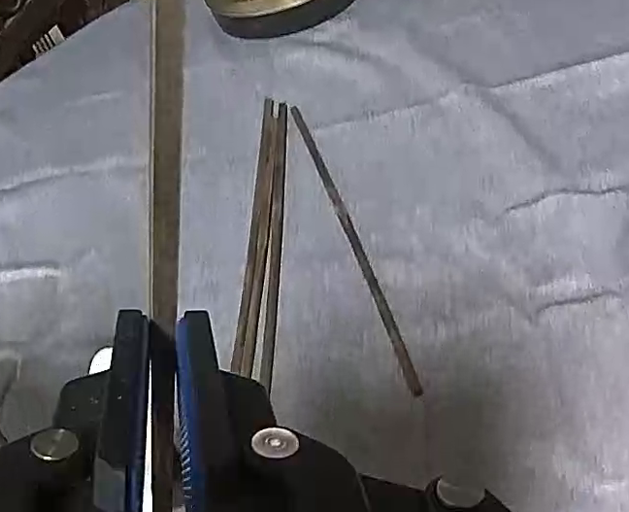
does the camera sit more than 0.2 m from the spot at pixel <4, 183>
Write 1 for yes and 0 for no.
1
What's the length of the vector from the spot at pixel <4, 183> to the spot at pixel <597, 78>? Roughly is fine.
0.50 m
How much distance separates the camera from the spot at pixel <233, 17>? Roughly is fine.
0.51 m
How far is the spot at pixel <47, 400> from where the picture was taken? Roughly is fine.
0.32 m
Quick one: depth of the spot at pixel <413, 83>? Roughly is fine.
0.42 m
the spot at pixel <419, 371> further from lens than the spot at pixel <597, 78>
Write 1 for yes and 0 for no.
0
